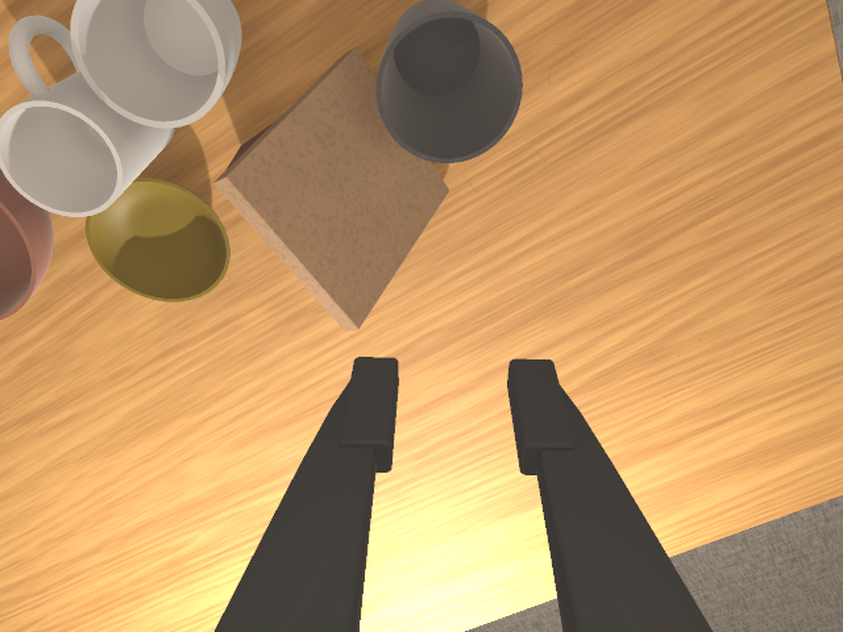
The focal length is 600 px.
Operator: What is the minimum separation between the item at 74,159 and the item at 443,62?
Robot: Approx. 15.3 cm.
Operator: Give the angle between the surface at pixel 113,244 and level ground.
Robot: Approx. 46°.
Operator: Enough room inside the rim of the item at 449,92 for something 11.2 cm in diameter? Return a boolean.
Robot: False
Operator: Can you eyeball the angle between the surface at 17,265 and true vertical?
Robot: Approx. 90°.
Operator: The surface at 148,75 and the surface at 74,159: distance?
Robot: Approx. 7.9 cm.
